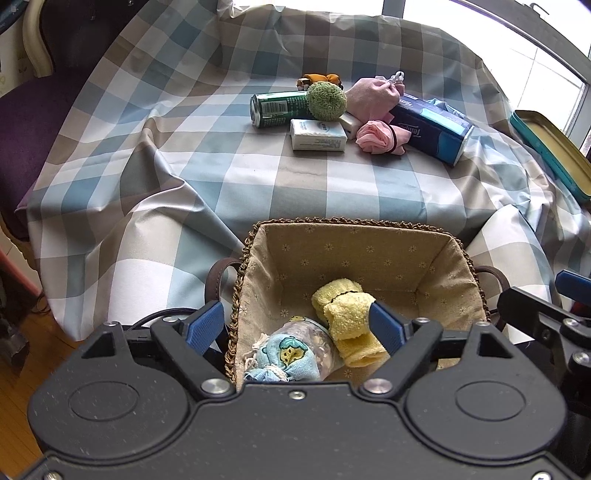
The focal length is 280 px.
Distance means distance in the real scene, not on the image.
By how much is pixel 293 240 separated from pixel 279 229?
2.0 centimetres

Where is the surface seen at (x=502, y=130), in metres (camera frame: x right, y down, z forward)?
(0.518, -0.283, 0.516)

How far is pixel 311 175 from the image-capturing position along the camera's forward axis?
1.098 ft

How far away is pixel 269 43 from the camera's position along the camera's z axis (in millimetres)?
544

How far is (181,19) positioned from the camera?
17.57 inches

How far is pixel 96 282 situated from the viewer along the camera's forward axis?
24.4 cm

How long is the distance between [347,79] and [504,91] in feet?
1.812

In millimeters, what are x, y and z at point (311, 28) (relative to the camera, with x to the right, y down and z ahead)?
(32, -524, 529)

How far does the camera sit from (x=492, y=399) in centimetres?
4.5

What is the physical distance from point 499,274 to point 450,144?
0.230 metres

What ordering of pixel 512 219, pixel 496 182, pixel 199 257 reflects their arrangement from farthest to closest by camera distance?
1. pixel 496 182
2. pixel 512 219
3. pixel 199 257

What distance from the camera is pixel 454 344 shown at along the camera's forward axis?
0.083 meters

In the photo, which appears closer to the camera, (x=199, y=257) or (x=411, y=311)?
(x=199, y=257)

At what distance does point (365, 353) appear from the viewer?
23.4cm

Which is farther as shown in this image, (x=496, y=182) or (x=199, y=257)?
(x=496, y=182)

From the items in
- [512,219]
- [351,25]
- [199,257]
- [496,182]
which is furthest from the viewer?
[351,25]

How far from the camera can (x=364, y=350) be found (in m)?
0.235

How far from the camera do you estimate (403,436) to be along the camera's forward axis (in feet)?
0.139

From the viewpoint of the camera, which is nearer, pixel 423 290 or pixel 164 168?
pixel 164 168

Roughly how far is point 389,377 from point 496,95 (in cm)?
81.2

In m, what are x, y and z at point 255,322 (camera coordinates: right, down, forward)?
(-0.038, 0.070, 0.229)

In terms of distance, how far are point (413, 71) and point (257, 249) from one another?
0.638 metres

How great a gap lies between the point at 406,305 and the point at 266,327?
0.175 m
